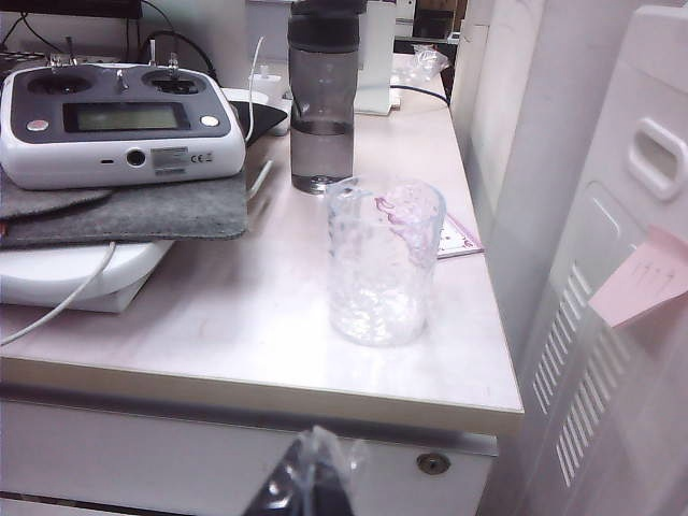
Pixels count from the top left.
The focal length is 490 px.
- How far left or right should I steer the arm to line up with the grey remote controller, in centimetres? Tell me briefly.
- 17.0 centimeters left, approximately.
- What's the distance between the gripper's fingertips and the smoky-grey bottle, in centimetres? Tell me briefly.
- Something like 44.6 centimeters.
